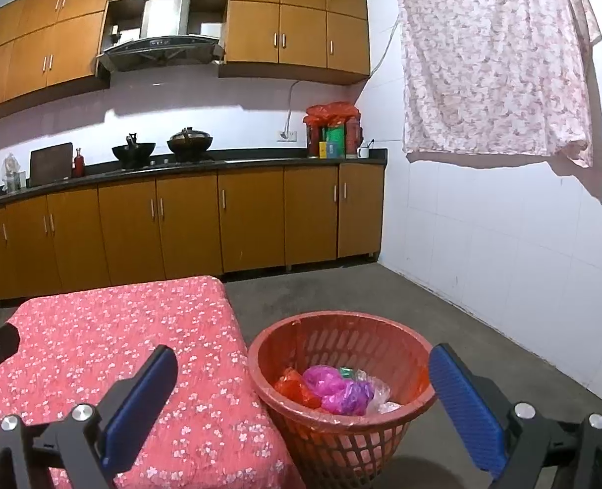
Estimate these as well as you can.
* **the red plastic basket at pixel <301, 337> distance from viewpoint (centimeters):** 52
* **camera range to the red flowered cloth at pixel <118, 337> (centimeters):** 43
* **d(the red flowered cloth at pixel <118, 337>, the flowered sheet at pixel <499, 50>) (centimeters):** 173
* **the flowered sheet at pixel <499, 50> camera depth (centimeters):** 98
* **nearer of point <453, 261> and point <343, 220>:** point <453, 261>
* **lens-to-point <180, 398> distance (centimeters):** 31
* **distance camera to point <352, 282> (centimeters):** 193
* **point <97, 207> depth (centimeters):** 152
